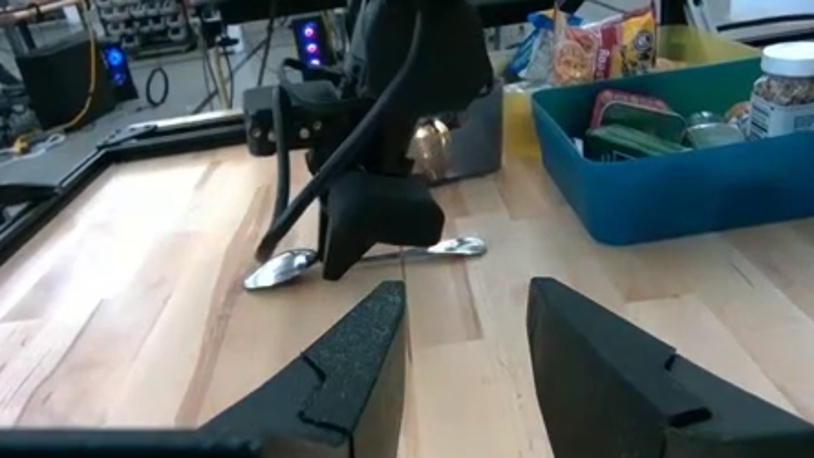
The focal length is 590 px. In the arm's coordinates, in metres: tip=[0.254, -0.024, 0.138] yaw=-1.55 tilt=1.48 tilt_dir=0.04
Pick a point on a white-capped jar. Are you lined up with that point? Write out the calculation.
White-capped jar: pixel (796, 90)
Where the gripper would land if lowered straight down: below the image
Error right in the image ≈ 0.240 m
Error up in the image ≈ 0.303 m
Image right, in the arm's axes = (cos(yaw), sin(yaw)) = (cos(-1.55), sin(-1.55)) = (0.021, -1.000)
Image up, in the arm's axes = (-sin(yaw), cos(yaw)) = (1.000, 0.021)
Move = error right × image right + error up × image up = 0.240 × (0.021, -1.000) + 0.303 × (1.000, 0.021) = (0.308, -0.234) m
Target = tip + move = (0.254, -0.024) + (0.308, -0.234) = (0.562, -0.258) m
Distance to move = √(0.308² + (-0.234)²) = 0.387 m
Lined up (within 0.02 m)? 0.387 ≥ 0.02, so no
